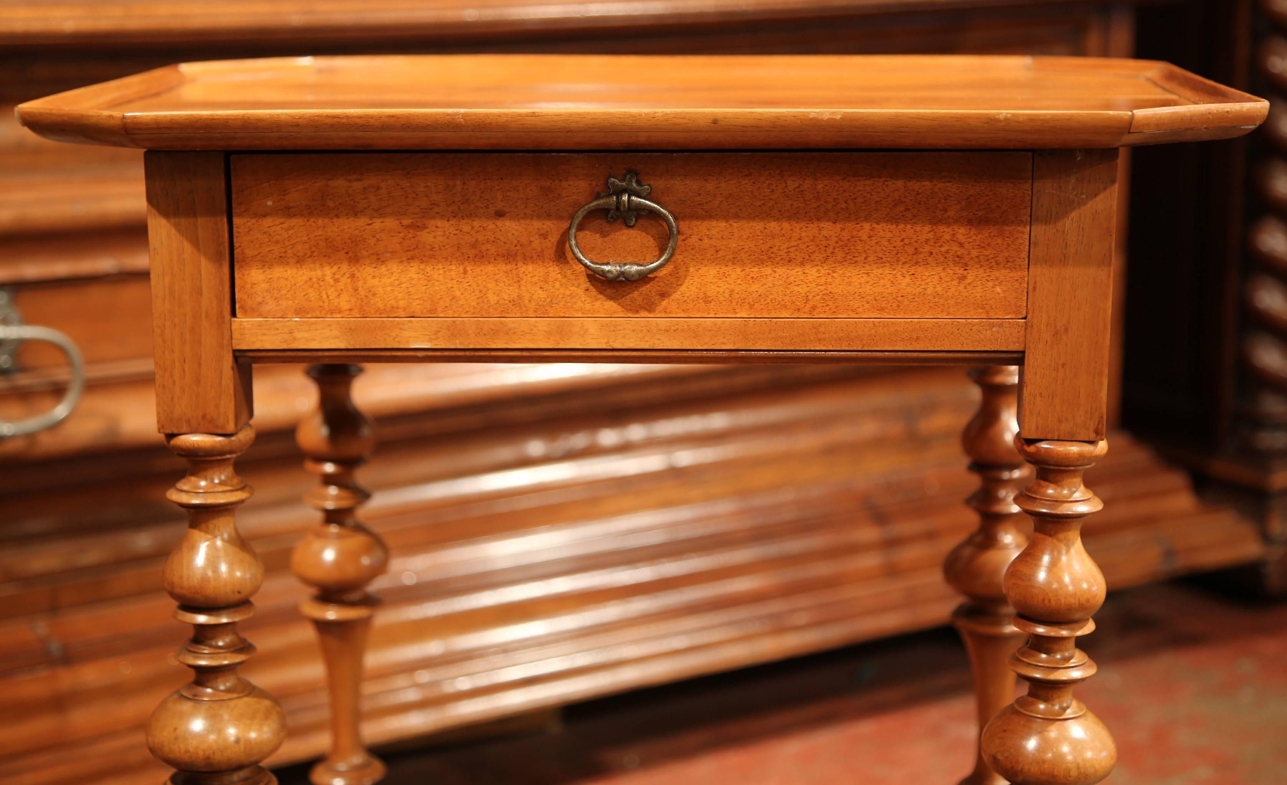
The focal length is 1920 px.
The overall length of the drawer front at (708, 197) works out to 46.3 centimetres.
In reality, the metal drop ring at (630, 213) is 6.1 centimetres wide.
Measured from the camera, the metal drop ring at (630, 213) is 113.0 centimetres away.
The camera sees the drawer front at (708, 197) at a depth of 113.1 centimetres.
